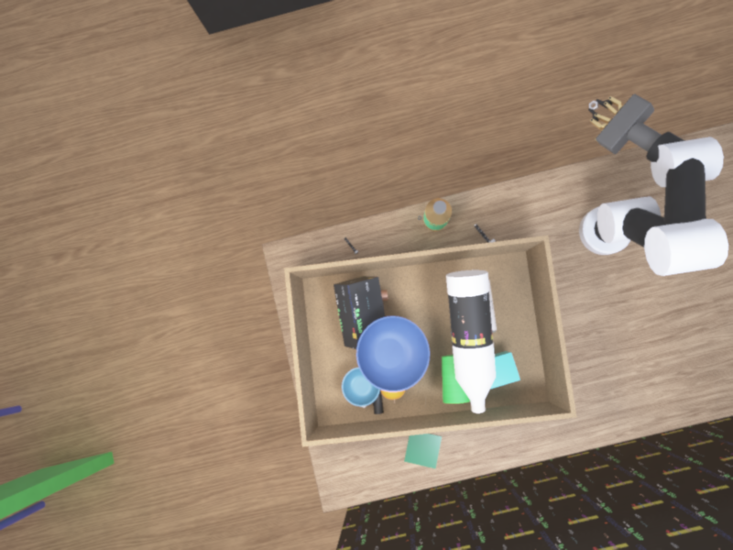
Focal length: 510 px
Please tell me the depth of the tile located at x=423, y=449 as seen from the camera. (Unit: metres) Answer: About 1.27 m.
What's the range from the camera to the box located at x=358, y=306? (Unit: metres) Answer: About 1.18 m.
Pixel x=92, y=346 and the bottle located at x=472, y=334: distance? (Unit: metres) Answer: About 1.62 m.
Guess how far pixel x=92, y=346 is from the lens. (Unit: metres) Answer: About 2.01 m.
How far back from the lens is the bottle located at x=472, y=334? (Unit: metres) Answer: About 1.07 m.
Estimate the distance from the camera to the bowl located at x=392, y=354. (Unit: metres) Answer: About 1.21 m.
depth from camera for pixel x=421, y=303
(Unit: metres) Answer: About 1.30 m.
